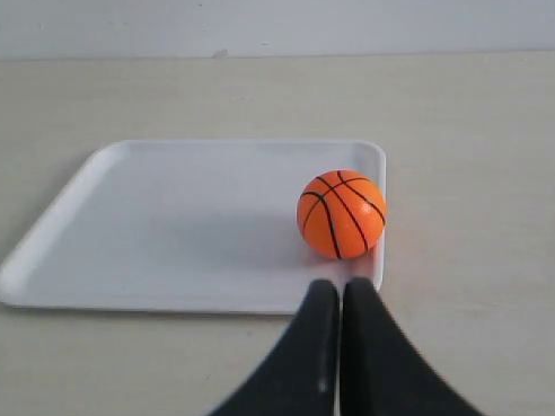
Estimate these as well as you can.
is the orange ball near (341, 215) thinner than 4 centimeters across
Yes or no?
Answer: no
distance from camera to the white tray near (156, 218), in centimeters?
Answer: 43.8
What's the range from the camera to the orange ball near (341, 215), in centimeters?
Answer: 34.9
